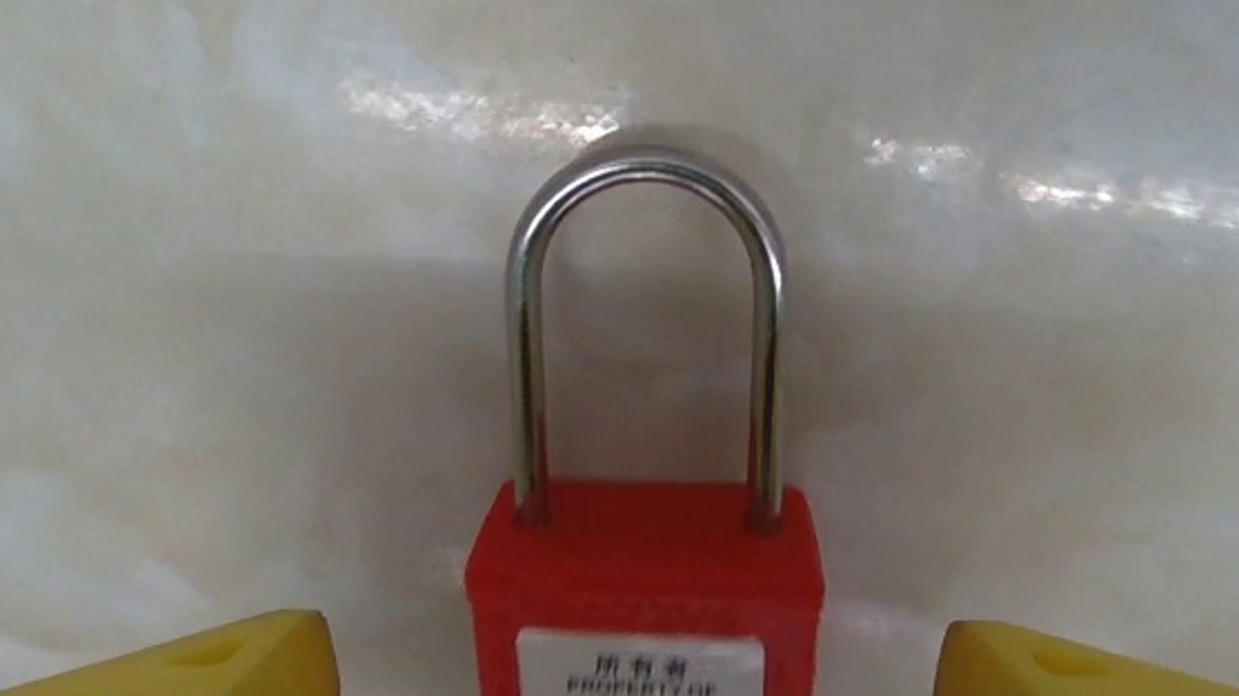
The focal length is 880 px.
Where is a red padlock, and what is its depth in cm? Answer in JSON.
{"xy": [643, 668], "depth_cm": 9.5}
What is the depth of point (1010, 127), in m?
0.092
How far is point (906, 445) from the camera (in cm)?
10.6
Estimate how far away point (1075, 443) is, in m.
0.104
